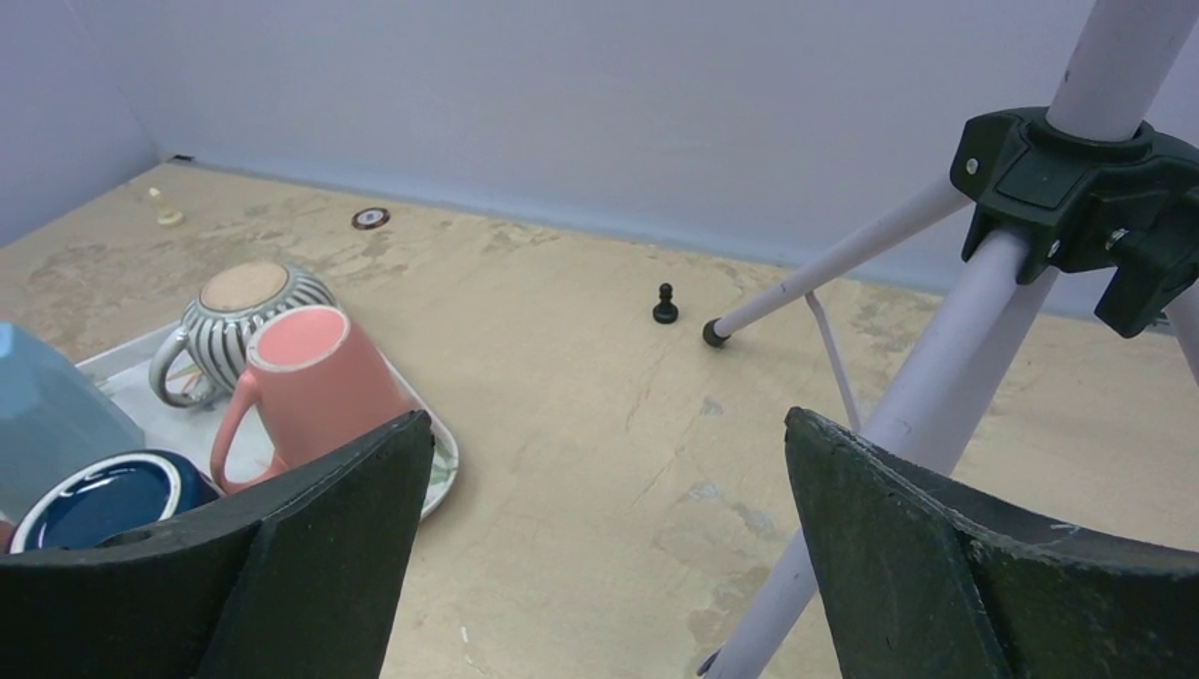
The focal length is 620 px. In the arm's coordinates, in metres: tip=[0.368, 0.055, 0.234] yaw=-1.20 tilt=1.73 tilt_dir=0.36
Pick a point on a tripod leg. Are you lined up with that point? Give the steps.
Tripod leg: at (962, 368)
Spot straight below the gripper: below the picture
Offset right in the picture ≈ 0.094 m
Offset up in the picture ≈ 0.022 m
Picture right, in the arm's axes = (cos(yaw), sin(yaw)) = (cos(-1.20), sin(-1.20)) = (0.362, -0.932)
Picture up, in the arm's axes = (-sin(yaw), cos(yaw)) = (0.932, 0.362)
Move = offset right * picture right + offset up * picture up = 0.094 * (0.362, -0.932) + 0.022 * (0.932, 0.362) = (0.055, -0.080) m
Goal = tip + move = (0.368, 0.055) + (0.055, -0.080) = (0.423, -0.025) m
Length of the move = sqrt(0.055^2 + (-0.080)^2) = 0.097 m
Lined up (within 0.02 m)? 0.097 >= 0.02, so no
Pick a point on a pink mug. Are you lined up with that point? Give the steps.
Pink mug: at (318, 374)
Spot straight below the gripper: below the picture
Offset right in the picture ≈ -0.165 m
Offset up in the picture ≈ 0.153 m
Picture right, in the arm's axes = (cos(yaw), sin(yaw)) = (cos(-1.20), sin(-1.20)) = (0.362, -0.932)
Picture up, in the arm's axes = (-sin(yaw), cos(yaw)) = (0.932, 0.362)
Move = offset right * picture right + offset up * picture up = -0.165 * (0.362, -0.932) + 0.153 * (0.932, 0.362) = (0.083, 0.209) m
Goal = tip + move = (0.368, 0.055) + (0.083, 0.209) = (0.451, 0.264) m
Length of the move = sqrt(0.083^2 + 0.209^2) = 0.225 m
Lined up (within 0.02 m)? 0.225 >= 0.02, so no
